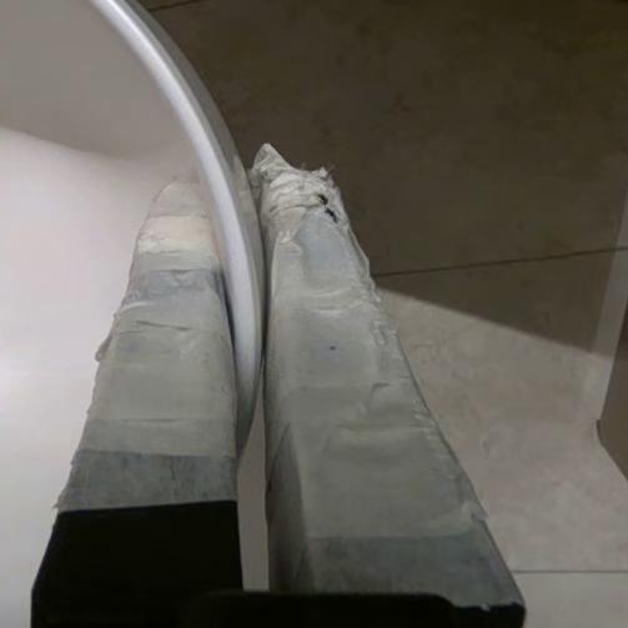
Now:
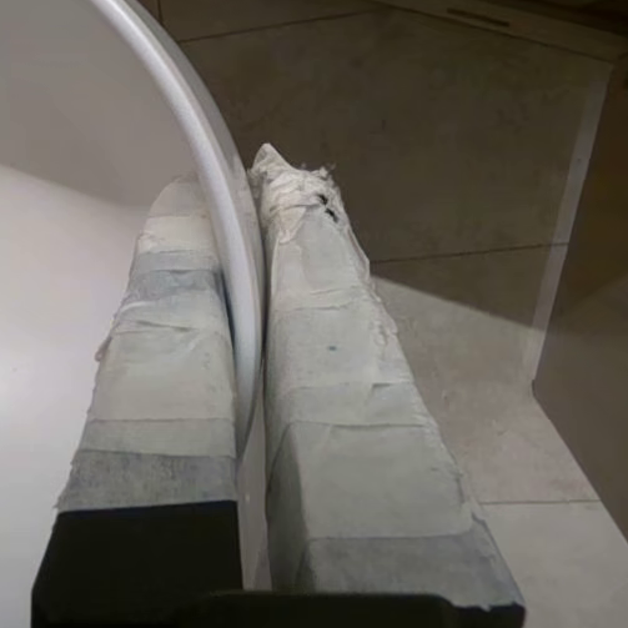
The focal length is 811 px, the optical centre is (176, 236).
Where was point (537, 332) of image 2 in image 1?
[601, 358]
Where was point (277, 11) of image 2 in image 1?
out of view
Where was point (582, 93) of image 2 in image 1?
out of view
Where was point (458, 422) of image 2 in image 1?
[502, 472]
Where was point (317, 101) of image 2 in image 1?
[317, 77]
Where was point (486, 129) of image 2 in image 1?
[528, 104]
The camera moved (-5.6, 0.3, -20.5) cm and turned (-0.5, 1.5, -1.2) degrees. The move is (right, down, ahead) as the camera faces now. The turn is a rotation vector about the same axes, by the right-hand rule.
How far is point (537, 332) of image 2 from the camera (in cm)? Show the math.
Match in image 1: (601, 358)
Lens distortion: small
Corrected for the turn = (601, 358) rotated by (0.5, -1.5, 1.2) degrees = (571, 358)
Shift in x = 571 − 537 = 34 px
Pixels from centre = 571 − 176 = 395 px
Depth = (focal length × move right − pixels from centre × move ahead) / shift = (811 × (-5.6) − 395 × (-20.5)) / 34 = (-4541.6 − (-8097.5)) / 34 = 3555.9 / 34 = 104.6 cm
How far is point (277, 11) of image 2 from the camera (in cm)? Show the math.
Match in image 1: out of view, so can't triangulate
Depth by eye ≈ 110.5 cm
